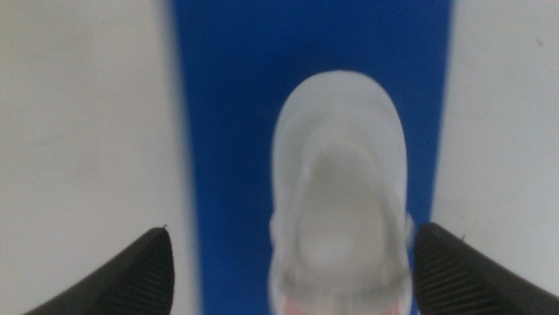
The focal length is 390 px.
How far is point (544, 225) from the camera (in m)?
0.17
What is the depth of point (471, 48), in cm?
15.5
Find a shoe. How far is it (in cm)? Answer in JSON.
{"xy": [341, 267], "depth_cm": 17.4}
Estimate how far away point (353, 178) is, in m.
0.17
